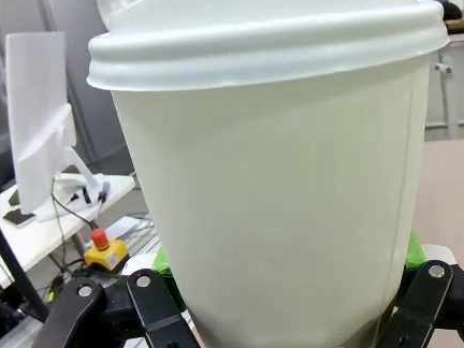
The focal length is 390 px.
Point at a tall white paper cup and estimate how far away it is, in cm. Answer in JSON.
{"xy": [271, 106], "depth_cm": 6.1}
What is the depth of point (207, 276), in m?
0.08
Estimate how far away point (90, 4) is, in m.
3.45
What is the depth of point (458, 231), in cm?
48.2
